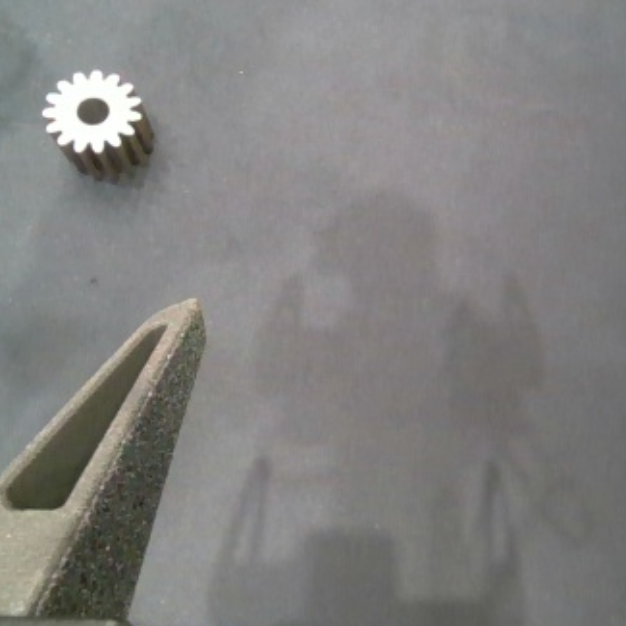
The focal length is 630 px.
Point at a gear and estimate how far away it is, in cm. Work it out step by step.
Position in the image: (99, 128)
Endpoints: (61, 146), (139, 101)
Size in pixels = √((139 - 61)² + (146 - 101)²) = 90 px
Actual size ≈ 4.0 cm
Depth = focal length × actual size / size in pixels = 630 × 4.0 / 90 = 28.0 cm
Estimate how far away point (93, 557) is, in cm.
7.7
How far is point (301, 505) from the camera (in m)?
0.270
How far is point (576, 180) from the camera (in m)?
0.322
